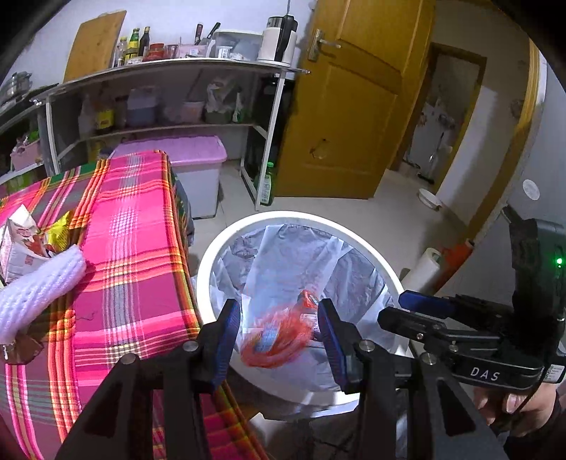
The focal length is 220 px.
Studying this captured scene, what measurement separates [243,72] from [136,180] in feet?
3.49

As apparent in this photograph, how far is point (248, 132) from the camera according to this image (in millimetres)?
1183

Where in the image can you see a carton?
[18,244]

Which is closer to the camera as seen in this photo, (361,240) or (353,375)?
(353,375)

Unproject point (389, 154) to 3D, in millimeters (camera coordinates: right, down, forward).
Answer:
(772, -660, 1306)

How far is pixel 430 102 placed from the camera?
1.90 meters

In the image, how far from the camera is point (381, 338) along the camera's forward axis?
0.736 ft

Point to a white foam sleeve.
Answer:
(38, 287)

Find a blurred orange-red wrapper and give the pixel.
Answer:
(279, 336)

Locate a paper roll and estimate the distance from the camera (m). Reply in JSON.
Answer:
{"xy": [426, 269], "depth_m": 0.745}

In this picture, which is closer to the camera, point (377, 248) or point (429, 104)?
point (377, 248)

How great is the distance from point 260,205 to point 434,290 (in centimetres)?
97.4

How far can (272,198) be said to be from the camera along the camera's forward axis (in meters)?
1.18

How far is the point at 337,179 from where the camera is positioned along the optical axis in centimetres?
130.3

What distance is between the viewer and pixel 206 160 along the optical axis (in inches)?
29.98

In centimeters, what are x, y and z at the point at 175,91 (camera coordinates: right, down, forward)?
(-57.2, -85.6, 85.7)

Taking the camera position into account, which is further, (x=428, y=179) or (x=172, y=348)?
(x=428, y=179)

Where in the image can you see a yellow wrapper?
(62, 233)

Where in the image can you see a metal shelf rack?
[159,71]

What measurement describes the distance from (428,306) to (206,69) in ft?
4.41

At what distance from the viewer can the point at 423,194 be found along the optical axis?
1.87m

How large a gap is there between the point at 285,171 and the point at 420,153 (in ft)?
8.56

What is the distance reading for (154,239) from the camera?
0.18 metres
